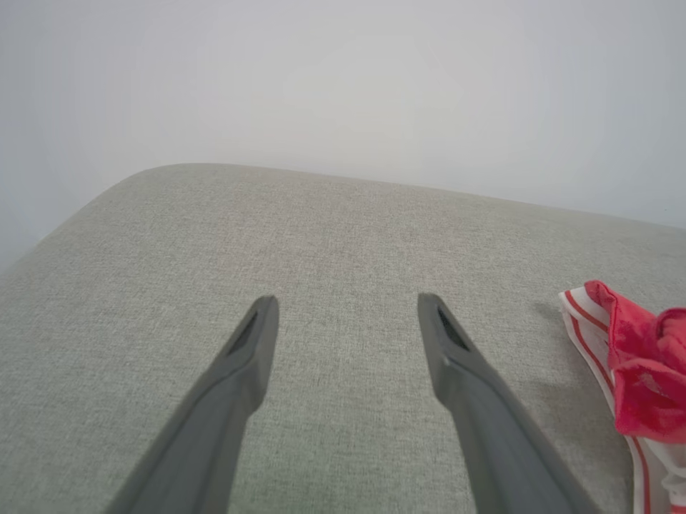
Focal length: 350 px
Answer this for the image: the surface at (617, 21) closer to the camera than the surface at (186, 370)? no
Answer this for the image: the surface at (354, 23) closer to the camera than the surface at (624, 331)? no
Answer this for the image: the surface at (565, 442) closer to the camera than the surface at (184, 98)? yes
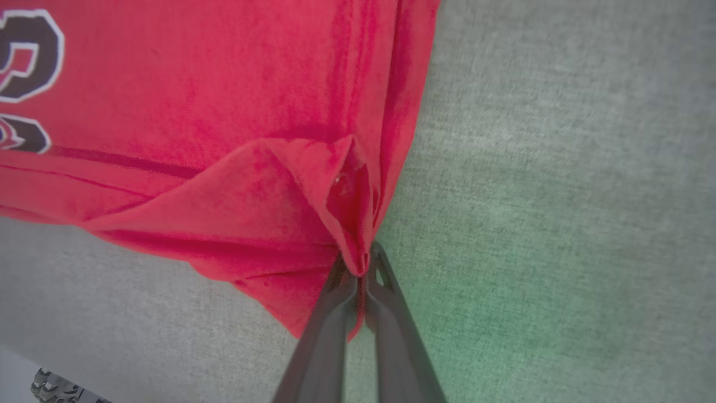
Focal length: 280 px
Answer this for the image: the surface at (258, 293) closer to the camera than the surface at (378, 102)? no
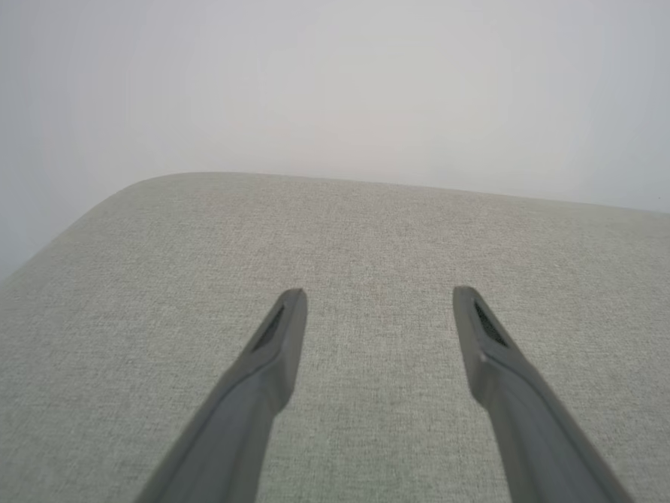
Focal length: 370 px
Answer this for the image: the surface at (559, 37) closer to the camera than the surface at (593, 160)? yes
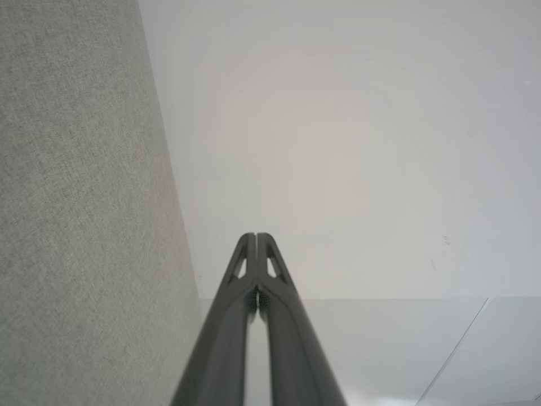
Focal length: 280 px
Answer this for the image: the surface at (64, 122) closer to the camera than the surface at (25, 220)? no
